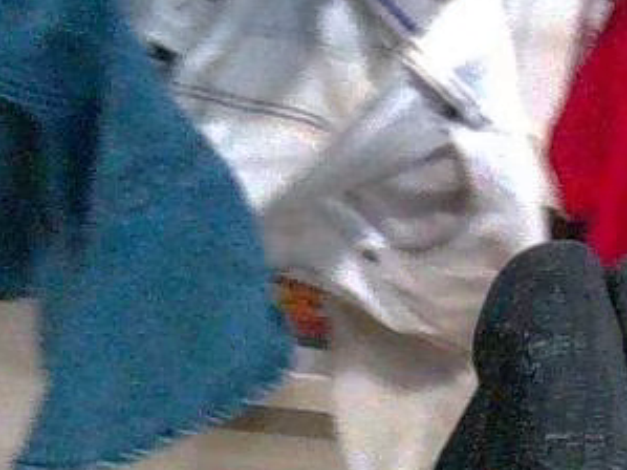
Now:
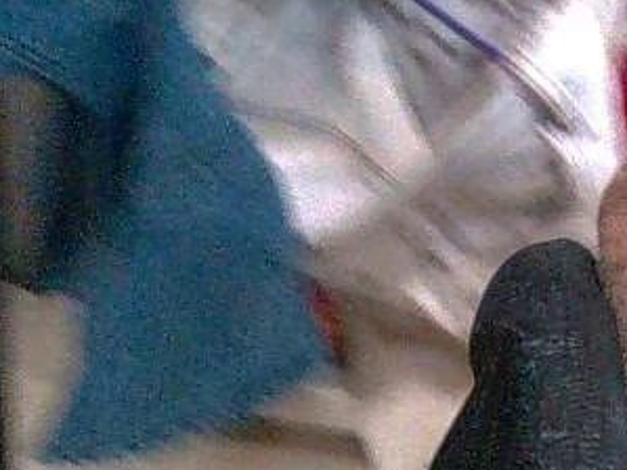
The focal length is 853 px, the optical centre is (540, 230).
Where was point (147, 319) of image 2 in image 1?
[111, 332]
